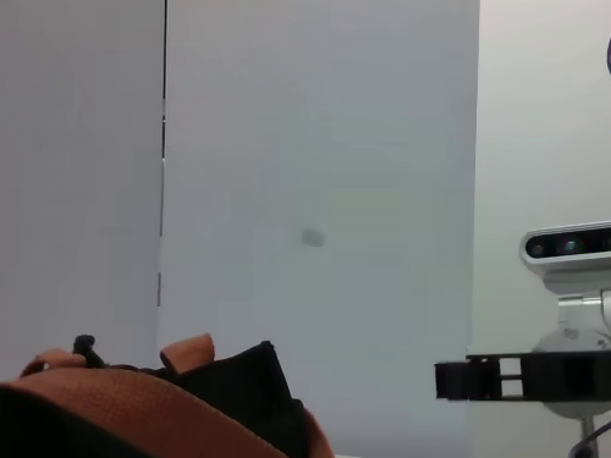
closest to lens, the surface at <502, 147> or the surface at <357, 291>: The surface at <357, 291>.
depth of the surface at <119, 115>: 893 millimeters.
the surface at <302, 163> → the surface at <357, 291> length: 180 millimeters.
the surface at <280, 144>-the surface at <80, 56> closer to camera: The surface at <80, 56>.
